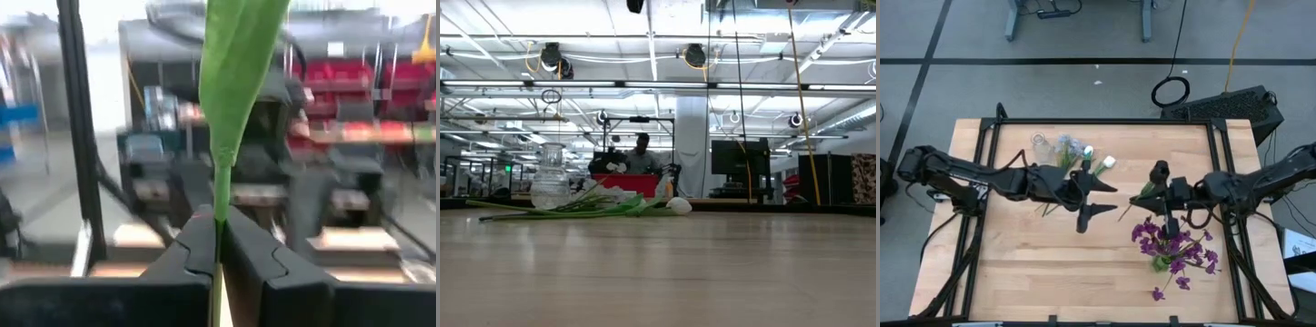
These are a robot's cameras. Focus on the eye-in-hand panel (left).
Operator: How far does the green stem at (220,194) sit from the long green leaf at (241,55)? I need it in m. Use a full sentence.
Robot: The green stem at (220,194) lies at a distance from the long green leaf at (241,55) of about 0.04 metres.
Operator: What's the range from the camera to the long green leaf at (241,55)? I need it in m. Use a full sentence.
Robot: The long green leaf at (241,55) sits 0.08 metres from the camera.
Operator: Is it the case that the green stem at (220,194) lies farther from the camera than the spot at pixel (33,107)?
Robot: no
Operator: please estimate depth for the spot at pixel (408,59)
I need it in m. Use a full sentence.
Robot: The spot at pixel (408,59) lies at roughly 4.09 metres from the camera.
